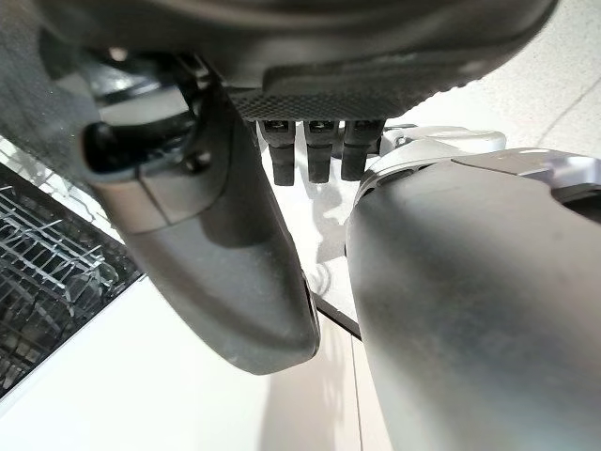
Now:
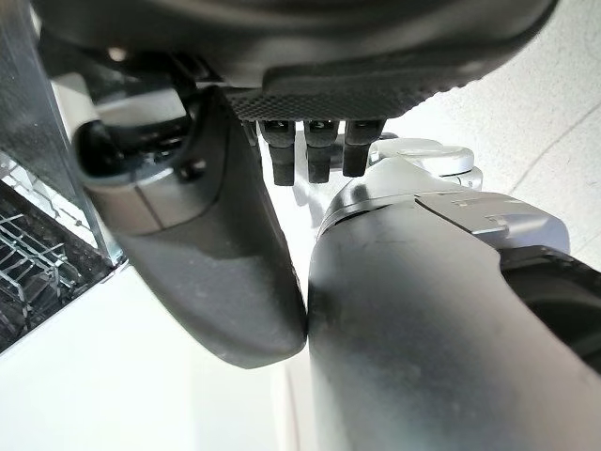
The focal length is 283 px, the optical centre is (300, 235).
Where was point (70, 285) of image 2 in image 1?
[109, 284]
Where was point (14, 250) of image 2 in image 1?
[55, 253]
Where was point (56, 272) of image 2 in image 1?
[97, 273]
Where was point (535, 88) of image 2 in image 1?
[563, 65]
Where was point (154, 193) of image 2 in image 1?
moved
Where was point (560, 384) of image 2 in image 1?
out of view
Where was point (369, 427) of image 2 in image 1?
[470, 413]
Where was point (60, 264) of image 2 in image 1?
[98, 265]
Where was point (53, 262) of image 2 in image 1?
[92, 263]
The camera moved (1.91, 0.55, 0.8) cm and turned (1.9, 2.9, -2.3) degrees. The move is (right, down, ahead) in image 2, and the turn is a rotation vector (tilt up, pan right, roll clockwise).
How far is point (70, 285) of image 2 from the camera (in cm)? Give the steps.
Match in image 1: (109, 284)
Lens distortion: small
With the camera's turn undone = (109, 284) rotated by (-1.9, -2.9, 2.3) degrees = (84, 287)
Shift in x = 84 − 70 = 14 px
Pixels from centre = 84 − 300 = -216 px
Depth = (focal length × move right − pixels from centre × move ahead) ÷ shift = (283 × 1.91 − (-216) × 0.8) ÷ 14 = (540.53 − (-172.8)) ÷ 14 = 713.33 ÷ 14 = 51.0 cm
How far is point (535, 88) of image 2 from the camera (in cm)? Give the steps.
Match in image 1: (563, 65)
Lens distortion: small
With the camera's turn undone = (563, 65) rotated by (-1.9, -2.9, 2.3) degrees = (539, 94)
Shift in y = 94 − 88 = 6 px, too small to triangulate
Depth ≈ 57.9 cm
